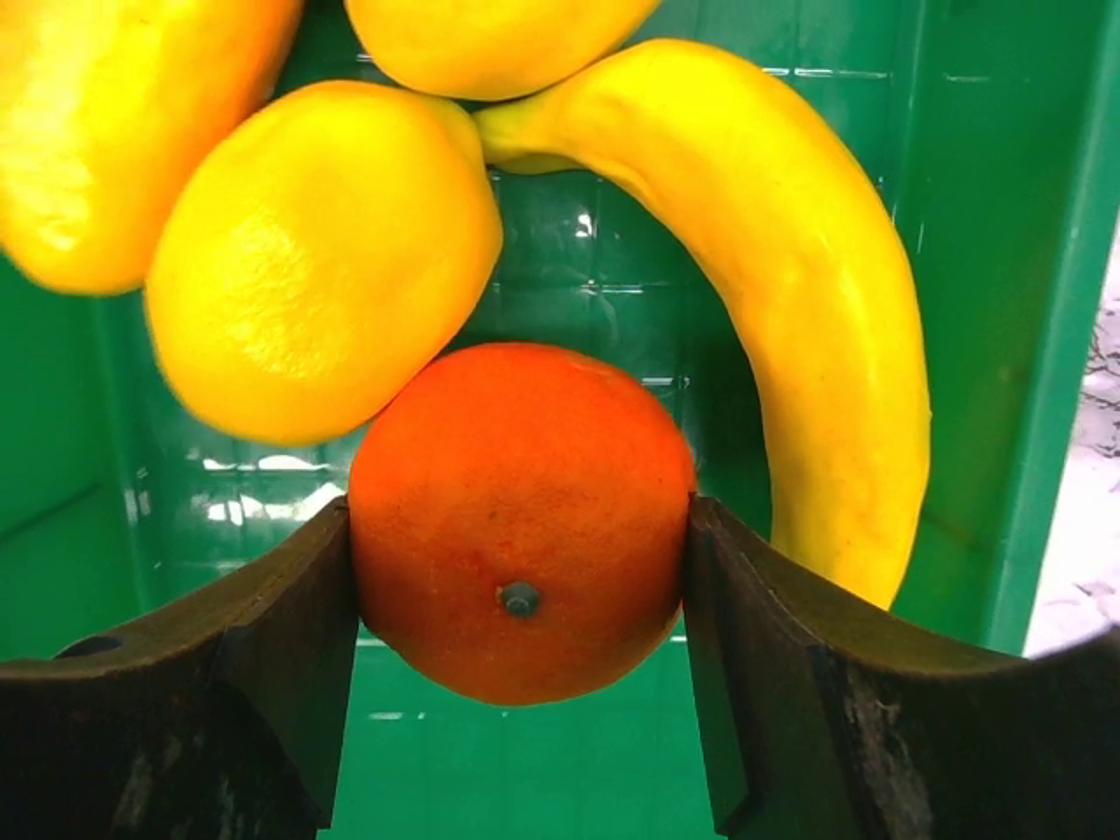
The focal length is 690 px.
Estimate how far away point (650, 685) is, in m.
0.224
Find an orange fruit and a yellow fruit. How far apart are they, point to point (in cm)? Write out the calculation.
Orange fruit: at (522, 482), depth ~ 11.7 cm
Yellow fruit: at (333, 240), depth ~ 12.6 cm
Offset across the image ~ 5.6 cm
Depth offset = 12.6 - 11.7 = 0.9 cm
Distance = sqrt(offset across the image**2 + depth offset**2) = sqrt(5.6**2 + 0.9**2) = 5.7 cm
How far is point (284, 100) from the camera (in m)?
0.130
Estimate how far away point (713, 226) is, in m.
0.127
